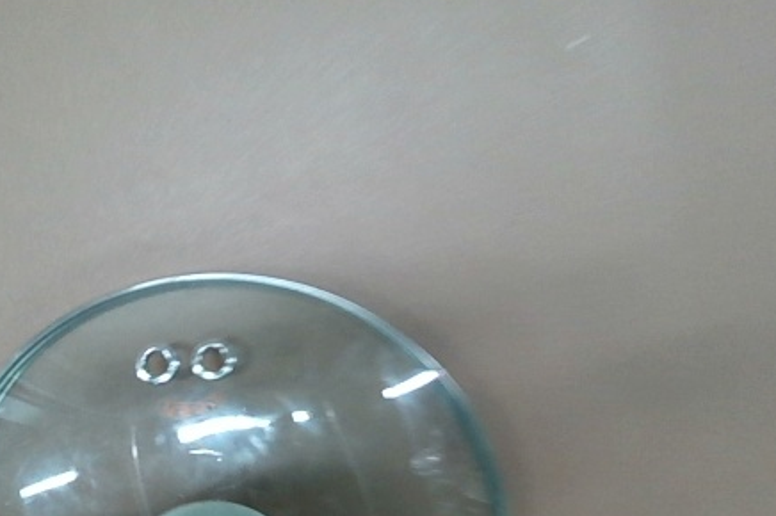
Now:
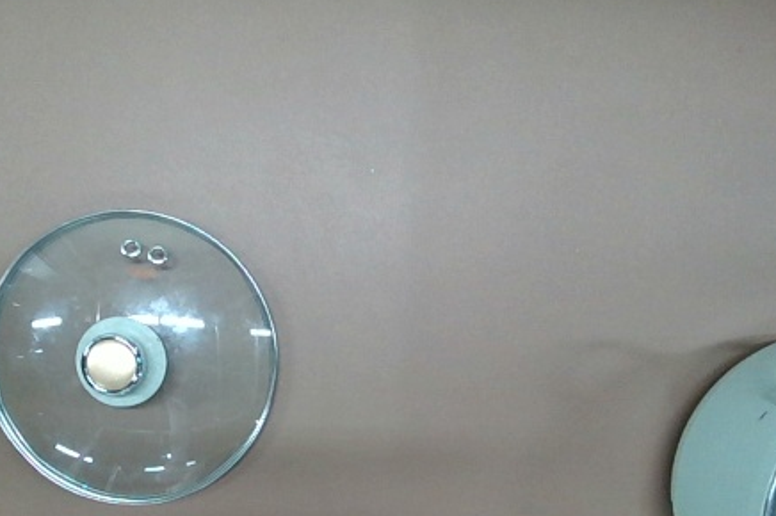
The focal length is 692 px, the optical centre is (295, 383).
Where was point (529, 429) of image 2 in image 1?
out of view
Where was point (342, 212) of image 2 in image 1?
[540, 148]
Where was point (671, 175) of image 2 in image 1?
out of view
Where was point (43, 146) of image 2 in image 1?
out of view
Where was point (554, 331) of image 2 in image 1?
out of view
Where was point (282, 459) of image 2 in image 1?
out of view
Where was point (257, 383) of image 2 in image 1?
out of view
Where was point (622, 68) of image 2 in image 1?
out of view
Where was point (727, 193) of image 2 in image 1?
out of view
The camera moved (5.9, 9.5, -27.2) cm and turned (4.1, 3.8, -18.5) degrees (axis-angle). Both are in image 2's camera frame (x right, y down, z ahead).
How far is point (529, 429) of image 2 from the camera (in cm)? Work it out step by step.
In image 1: out of view, so can't triangulate
Depth ~ 56.2 cm
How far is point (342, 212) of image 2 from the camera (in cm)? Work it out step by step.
In image 1: (540, 148)
Lens distortion: small
With the camera's turn undone = (540, 148) rotated by (-4.1, -3.8, 18.5) degrees = (538, 284)
Parallax in x = 538 - 342 = 196 px
Pixels from centre = 538 - 295 = 243 px
Depth = (focal length * move right - pixels from centre * move ahead) / parallax = (692 * 5.9 - 243 * (-27.2)) / 196 = (4082.8 - (-6609.6)) / 196 = 10692.4 / 196 = 54.6 cm
